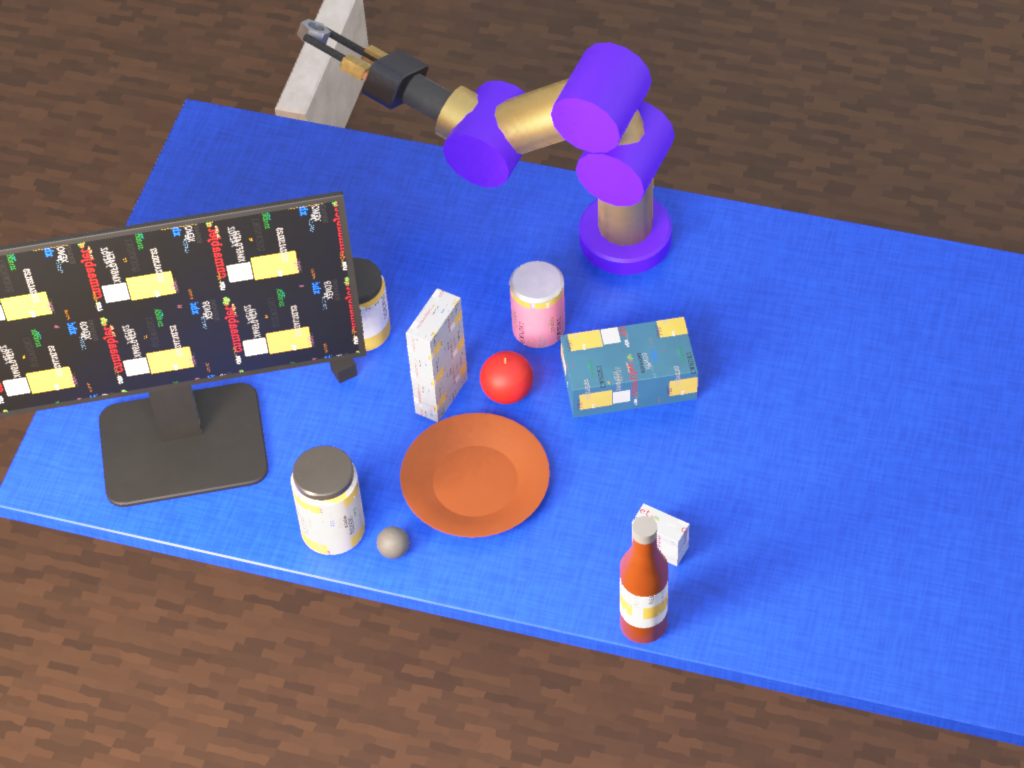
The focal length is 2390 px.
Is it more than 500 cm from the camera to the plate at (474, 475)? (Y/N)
N.
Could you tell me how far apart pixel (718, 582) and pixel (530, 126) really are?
67 cm.
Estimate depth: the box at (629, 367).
322 cm.
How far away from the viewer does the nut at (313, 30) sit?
336 cm.
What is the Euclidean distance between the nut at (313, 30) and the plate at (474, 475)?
68 cm.
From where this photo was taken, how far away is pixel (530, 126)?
324 cm.
